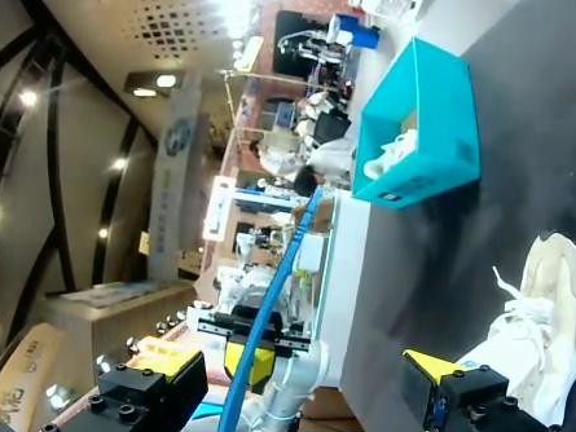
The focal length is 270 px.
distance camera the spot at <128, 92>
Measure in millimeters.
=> 5833 millimeters
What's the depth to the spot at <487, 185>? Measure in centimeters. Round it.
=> 38 centimeters
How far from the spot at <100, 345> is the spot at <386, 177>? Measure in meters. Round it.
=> 5.71 meters
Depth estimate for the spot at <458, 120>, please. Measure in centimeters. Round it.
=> 41 centimeters
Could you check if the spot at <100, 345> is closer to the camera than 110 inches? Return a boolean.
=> false
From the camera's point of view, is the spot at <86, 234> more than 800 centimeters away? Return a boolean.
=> false
